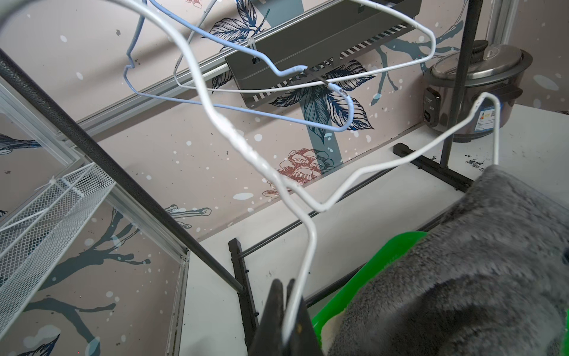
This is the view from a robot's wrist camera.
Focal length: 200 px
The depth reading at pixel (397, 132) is 740 mm.
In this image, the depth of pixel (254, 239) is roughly 592 mm.
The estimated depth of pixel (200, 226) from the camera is 690 mm.
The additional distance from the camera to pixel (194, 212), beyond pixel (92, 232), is 211 mm.
